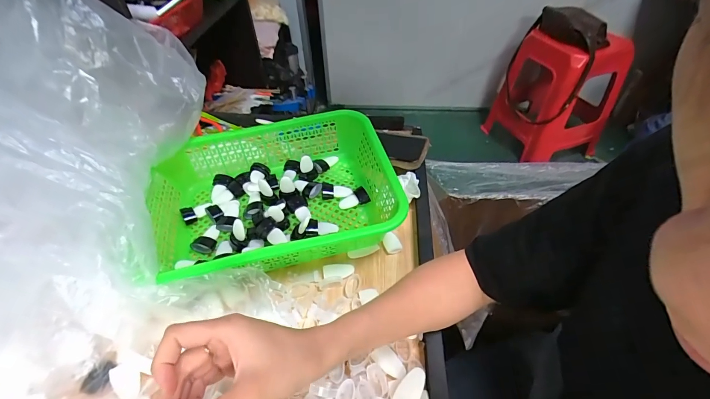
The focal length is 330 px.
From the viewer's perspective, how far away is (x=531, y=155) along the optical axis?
1529 mm

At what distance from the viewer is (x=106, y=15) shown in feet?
1.450

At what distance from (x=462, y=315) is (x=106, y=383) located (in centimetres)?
39.9

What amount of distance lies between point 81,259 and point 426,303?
36.5 cm

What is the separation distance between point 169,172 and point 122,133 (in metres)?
0.113

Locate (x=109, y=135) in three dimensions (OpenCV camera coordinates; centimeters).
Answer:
(-30.9, -8.0, 41.9)

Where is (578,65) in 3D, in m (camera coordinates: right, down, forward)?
(0.848, -0.508, 1.265)

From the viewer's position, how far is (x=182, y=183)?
1.902ft

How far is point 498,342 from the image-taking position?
45.2cm

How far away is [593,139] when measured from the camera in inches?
61.43

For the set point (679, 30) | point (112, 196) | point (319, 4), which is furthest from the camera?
point (319, 4)

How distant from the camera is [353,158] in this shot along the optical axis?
0.617 metres

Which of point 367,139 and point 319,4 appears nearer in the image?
point 367,139

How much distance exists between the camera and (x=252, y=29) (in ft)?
4.644

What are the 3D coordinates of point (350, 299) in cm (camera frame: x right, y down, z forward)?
(-0.6, 13.0, 43.6)

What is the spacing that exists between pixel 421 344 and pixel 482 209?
37.0cm

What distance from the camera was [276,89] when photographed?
1.534 meters

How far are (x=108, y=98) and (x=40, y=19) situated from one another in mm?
103

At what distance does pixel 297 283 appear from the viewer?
0.460 m

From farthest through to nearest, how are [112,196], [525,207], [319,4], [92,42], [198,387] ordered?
[319,4]
[525,207]
[92,42]
[112,196]
[198,387]

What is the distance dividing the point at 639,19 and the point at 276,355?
1.874m

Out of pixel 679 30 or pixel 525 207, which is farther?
pixel 679 30

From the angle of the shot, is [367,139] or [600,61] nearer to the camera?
[367,139]
